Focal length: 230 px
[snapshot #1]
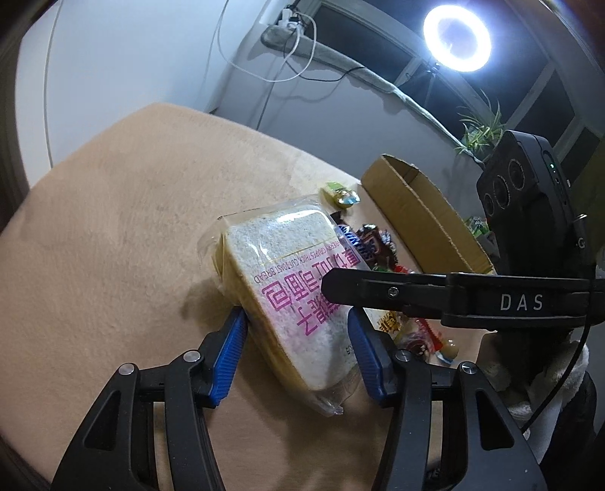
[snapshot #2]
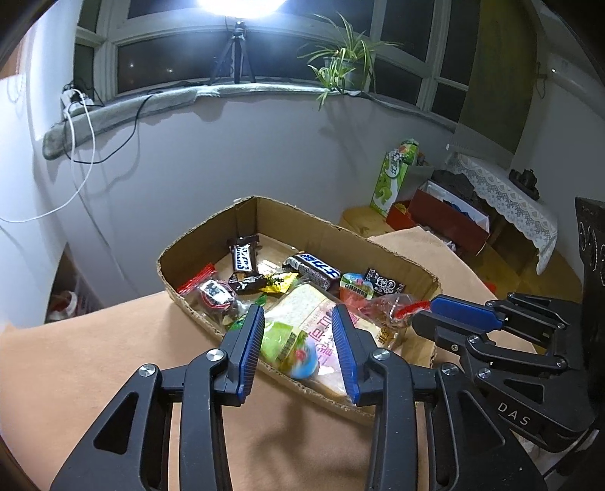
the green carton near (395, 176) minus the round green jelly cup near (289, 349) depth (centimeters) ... 62.4
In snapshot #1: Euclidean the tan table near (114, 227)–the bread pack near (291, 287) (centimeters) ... 14.3
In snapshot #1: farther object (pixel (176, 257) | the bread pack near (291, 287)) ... pixel (176, 257)
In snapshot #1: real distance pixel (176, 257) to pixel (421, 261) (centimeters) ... 29.8
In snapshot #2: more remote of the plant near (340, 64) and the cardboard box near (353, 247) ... plant
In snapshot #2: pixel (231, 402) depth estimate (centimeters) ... 6.4
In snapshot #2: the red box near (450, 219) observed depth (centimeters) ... 66.1
